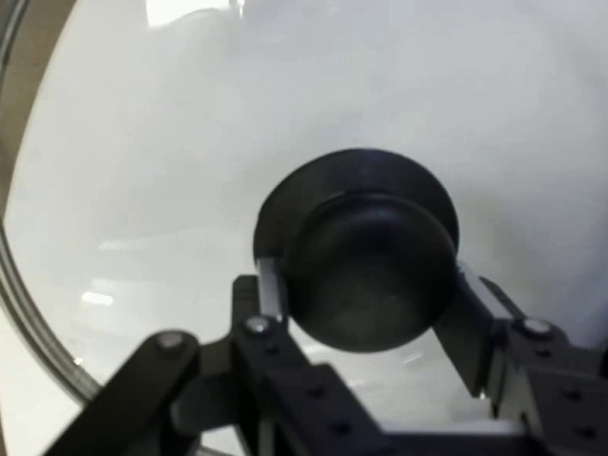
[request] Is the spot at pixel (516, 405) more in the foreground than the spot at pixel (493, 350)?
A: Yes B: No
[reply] A
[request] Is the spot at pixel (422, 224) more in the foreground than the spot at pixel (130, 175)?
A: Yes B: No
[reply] A
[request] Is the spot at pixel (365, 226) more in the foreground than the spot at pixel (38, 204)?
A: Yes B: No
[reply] A
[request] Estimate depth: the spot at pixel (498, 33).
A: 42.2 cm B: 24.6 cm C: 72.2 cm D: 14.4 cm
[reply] B
